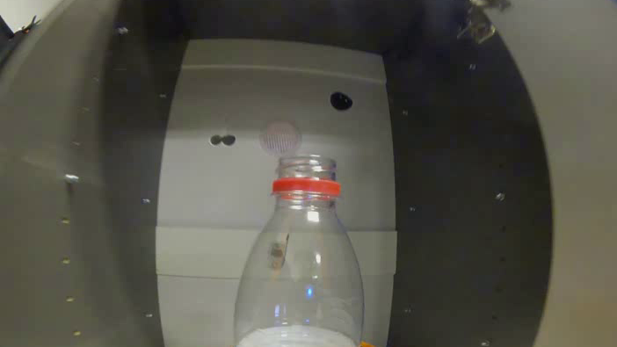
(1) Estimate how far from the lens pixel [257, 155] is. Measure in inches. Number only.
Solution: 15.8
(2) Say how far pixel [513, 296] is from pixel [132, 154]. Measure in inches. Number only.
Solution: 16.1
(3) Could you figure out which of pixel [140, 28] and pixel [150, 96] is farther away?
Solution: pixel [150, 96]
